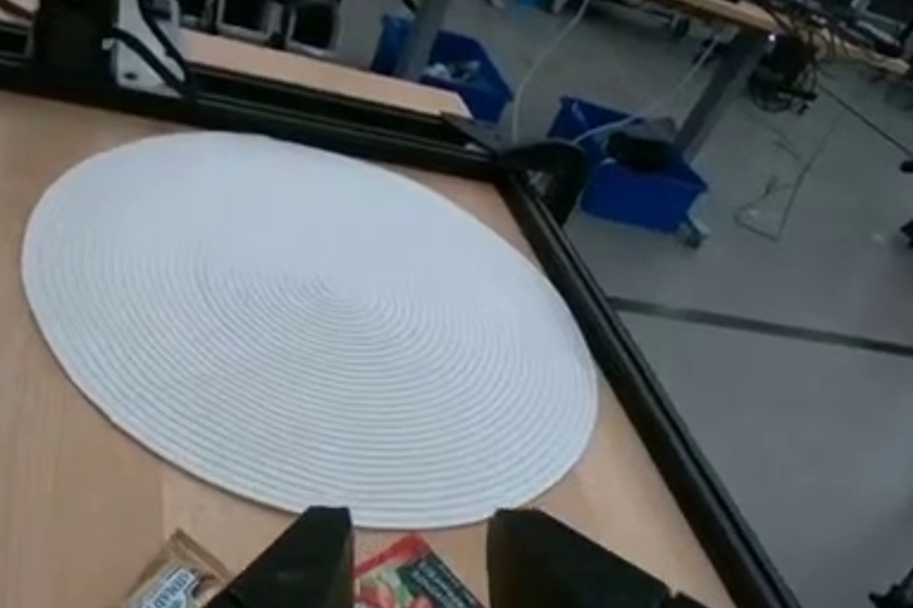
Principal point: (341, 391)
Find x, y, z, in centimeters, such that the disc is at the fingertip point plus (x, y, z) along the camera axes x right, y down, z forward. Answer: (-2.7, -6.4, 36.2)
